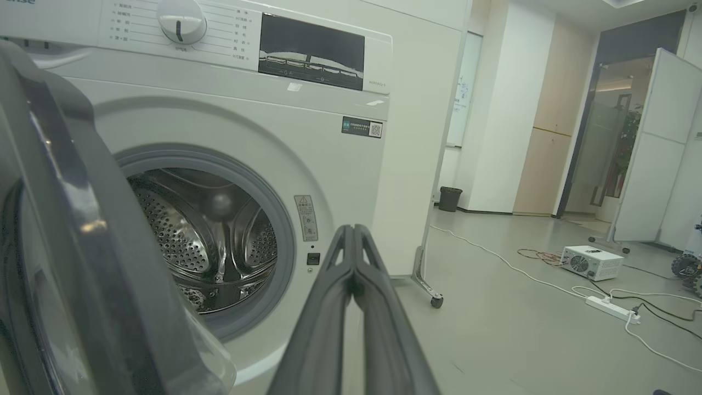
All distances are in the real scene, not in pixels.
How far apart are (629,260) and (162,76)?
329.4 cm

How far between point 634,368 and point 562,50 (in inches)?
140.86

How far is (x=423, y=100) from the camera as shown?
116.5 cm

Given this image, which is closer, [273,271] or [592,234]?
[273,271]

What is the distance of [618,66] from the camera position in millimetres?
3315

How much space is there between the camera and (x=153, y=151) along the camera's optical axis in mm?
355

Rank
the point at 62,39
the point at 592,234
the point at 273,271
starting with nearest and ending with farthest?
the point at 62,39 < the point at 273,271 < the point at 592,234

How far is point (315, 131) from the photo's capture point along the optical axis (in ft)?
1.30

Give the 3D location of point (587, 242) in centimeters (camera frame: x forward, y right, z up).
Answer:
(252.6, 228.1, -47.2)

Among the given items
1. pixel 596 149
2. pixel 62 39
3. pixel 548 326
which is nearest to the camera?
pixel 62 39

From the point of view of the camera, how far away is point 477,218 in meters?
3.12

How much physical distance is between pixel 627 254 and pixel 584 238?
35.4 centimetres

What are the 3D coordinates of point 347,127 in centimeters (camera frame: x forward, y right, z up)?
(41.0, -0.4, 10.1)

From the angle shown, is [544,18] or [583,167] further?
[583,167]

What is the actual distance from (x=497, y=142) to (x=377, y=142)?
3189 millimetres

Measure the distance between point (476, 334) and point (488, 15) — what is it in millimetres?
3389

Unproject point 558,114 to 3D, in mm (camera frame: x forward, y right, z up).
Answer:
(3305, 2611, 997)

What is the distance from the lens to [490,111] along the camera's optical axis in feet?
9.82

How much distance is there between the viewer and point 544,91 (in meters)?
3.17

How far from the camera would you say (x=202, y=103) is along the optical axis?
34.9cm

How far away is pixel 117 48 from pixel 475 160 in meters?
3.35

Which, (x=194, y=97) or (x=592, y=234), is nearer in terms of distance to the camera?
(x=194, y=97)

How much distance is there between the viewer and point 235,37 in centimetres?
34.4
